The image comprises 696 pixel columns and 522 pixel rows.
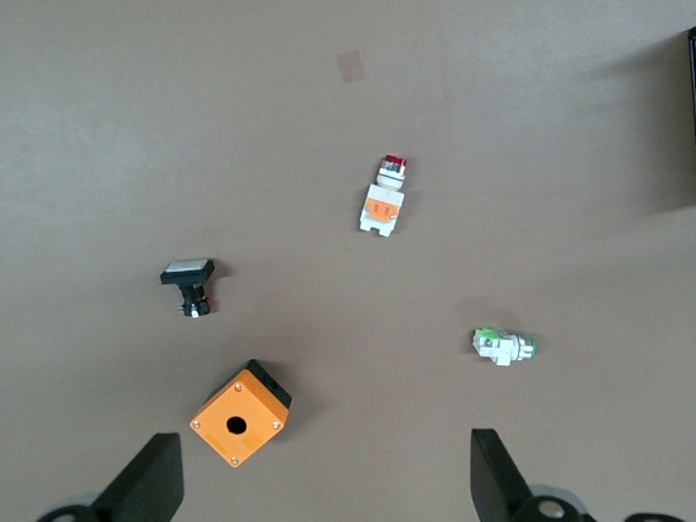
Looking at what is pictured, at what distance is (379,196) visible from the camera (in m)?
0.51

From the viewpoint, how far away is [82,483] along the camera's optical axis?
616 mm

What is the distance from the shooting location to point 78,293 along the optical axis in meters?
0.57

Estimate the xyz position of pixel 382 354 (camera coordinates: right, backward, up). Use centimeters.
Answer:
(4.0, -56.8, -10.8)

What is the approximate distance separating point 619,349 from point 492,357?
0.16 metres

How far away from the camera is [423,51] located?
1.644ft

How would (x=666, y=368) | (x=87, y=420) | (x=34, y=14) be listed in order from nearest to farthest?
(x=34, y=14) → (x=666, y=368) → (x=87, y=420)

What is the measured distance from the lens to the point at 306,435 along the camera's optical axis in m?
0.59

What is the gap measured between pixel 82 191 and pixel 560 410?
0.60m

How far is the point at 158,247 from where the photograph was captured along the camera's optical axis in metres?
0.55

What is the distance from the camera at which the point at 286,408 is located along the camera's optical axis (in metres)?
0.55

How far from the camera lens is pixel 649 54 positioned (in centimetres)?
49.3

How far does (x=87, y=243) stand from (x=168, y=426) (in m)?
0.24

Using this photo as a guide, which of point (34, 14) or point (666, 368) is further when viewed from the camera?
point (666, 368)

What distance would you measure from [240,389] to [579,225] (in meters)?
0.41

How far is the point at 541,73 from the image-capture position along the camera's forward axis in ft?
1.64

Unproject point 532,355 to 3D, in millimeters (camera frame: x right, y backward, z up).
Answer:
(214, -561, -110)

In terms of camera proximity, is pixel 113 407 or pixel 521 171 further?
pixel 113 407

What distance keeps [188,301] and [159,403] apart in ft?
0.47

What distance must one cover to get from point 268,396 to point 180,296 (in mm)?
152

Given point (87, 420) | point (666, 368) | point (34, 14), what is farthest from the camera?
point (87, 420)

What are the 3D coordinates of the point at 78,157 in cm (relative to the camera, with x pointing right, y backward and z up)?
(-29.3, -53.6, 11.3)

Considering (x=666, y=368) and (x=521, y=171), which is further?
(x=666, y=368)
